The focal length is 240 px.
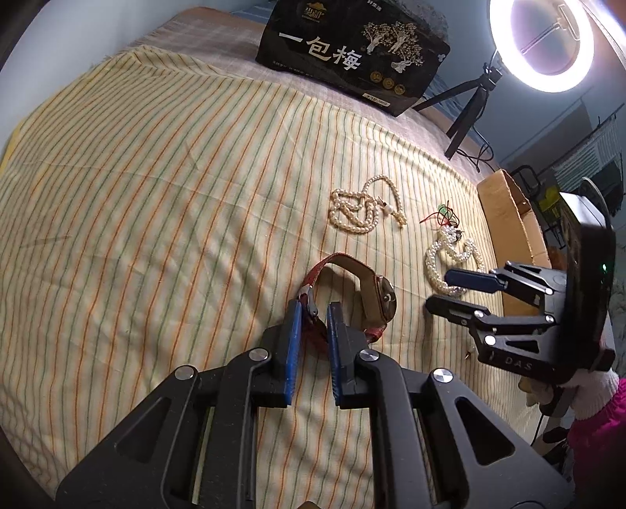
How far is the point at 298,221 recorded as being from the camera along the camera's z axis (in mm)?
161

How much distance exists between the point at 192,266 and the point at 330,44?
292 mm

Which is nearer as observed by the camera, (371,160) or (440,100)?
(371,160)

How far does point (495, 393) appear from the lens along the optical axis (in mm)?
184

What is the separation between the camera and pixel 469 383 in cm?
17.3

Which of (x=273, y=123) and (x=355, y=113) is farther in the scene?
(x=355, y=113)

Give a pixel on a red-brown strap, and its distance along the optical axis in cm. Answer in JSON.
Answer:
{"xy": [354, 292], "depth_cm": 15.8}

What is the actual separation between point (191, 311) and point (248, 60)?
292 mm

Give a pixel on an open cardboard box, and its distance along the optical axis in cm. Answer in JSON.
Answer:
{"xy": [509, 219], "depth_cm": 26.2}

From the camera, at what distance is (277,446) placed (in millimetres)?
100

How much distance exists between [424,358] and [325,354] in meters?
0.089

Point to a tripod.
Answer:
[542, 43]

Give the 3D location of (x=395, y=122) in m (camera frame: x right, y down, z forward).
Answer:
(0.123, -0.186, 0.311)

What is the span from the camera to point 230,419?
47 mm

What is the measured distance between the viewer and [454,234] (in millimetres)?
238

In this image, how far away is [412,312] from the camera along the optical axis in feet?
0.574

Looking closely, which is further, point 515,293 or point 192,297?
point 515,293

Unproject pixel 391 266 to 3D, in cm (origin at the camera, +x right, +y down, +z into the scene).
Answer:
(6.1, 1.6, 18.3)

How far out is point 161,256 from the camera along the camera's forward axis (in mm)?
113

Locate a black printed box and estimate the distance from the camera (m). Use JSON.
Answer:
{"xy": [352, 55], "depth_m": 0.234}

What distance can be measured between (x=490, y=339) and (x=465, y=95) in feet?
6.335
